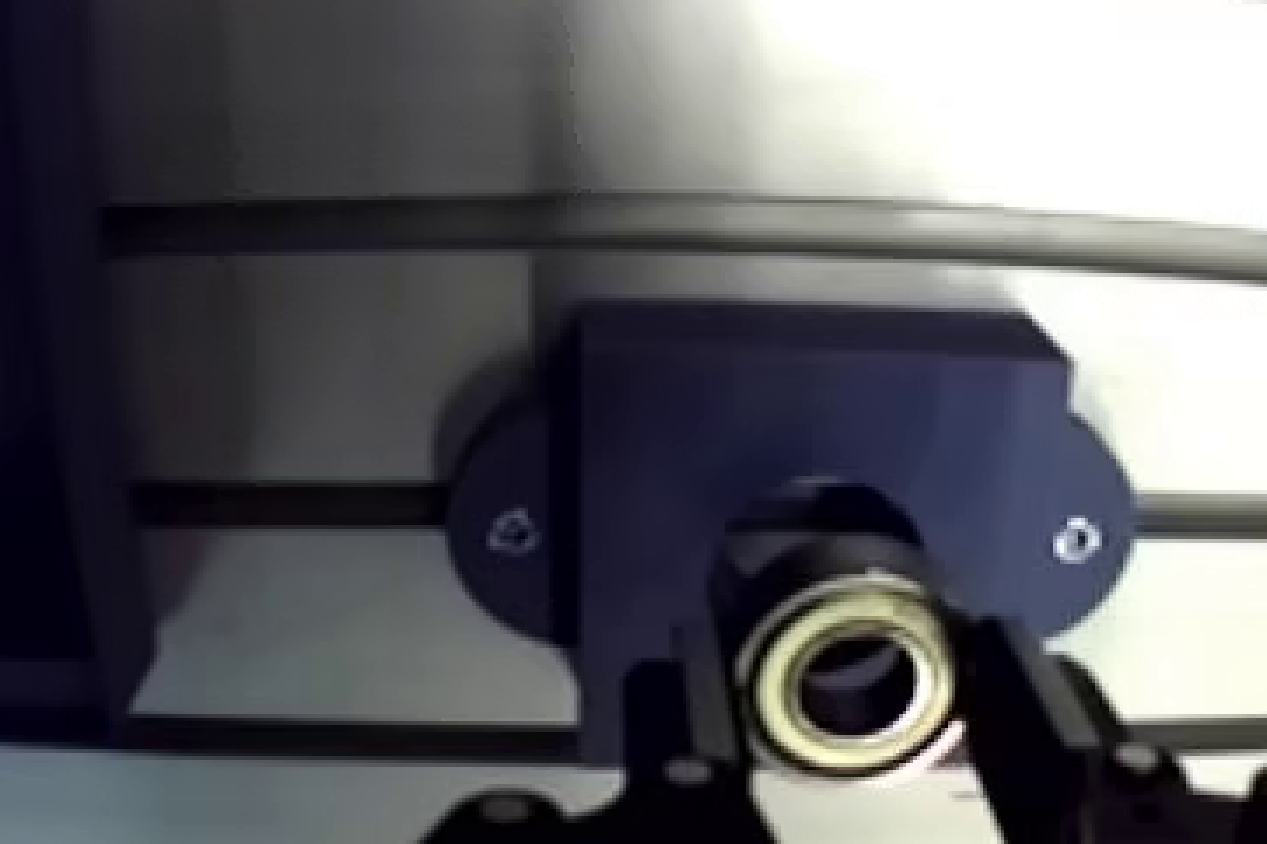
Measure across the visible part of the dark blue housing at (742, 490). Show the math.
Real size ≈ 10.4 cm
Opposite edges: (455, 573), (1070, 397)
Size in the image = √((1070 - 455)² + (573 - 397)²) = 640 px
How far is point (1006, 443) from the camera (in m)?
0.200
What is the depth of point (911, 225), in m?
0.214
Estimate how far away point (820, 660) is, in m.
0.179
